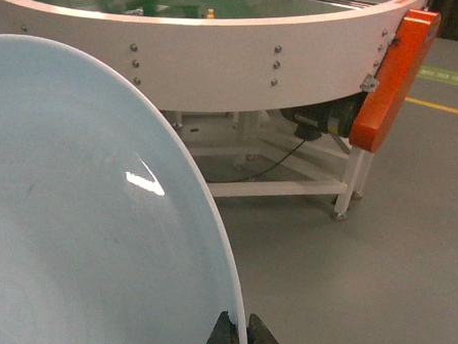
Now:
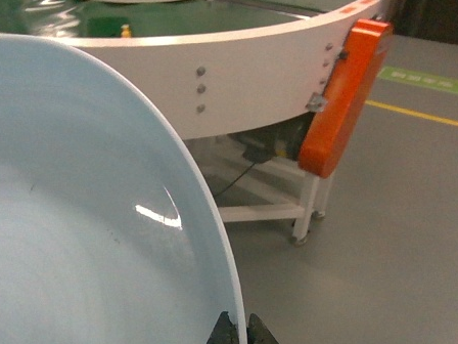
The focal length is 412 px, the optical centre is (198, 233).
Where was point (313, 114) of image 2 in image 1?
[366, 93]
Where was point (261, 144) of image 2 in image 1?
[314, 122]
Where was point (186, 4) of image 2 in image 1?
out of view
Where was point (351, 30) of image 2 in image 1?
[403, 18]
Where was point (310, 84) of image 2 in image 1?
[364, 66]
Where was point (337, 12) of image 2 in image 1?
[391, 3]
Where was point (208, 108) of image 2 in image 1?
[279, 82]
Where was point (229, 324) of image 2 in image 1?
on the gripper
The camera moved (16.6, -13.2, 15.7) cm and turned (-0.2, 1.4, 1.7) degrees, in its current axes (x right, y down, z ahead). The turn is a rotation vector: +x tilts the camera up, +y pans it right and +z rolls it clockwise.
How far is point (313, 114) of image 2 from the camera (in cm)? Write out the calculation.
Match in image 1: (366, 93)
Lens distortion: small
Corrected for the turn = (366, 93) rotated by (0.2, -1.4, -1.7) degrees = (350, 88)
Disparity in x = 350 − 313 = 37 px
Pixels from centre = 350 − 198 = 152 px
Depth = (focal length × move right − pixels from centre × move ahead) / disparity = (412 × 16.6 − 152 × 15.7) / 37 = (6839.2 − 2386.4) / 37 = 4452.8 / 37 = 120.3 cm
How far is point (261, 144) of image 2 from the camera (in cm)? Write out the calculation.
Match in image 1: (314, 122)
Lens distortion: small
Corrected for the turn = (314, 122) rotated by (0.2, -1.4, -1.7) degrees = (300, 118)
Disparity in x = 300 − 261 = 39 px
Pixels from centre = 300 − 198 = 102 px
Depth = (focal length × move right − pixels from centre × move ahead) / disparity = (412 × 16.6 − 102 × 15.7) / 39 = (6839.2 − 1601.4) / 39 = 5237.8 / 39 = 134.3 cm
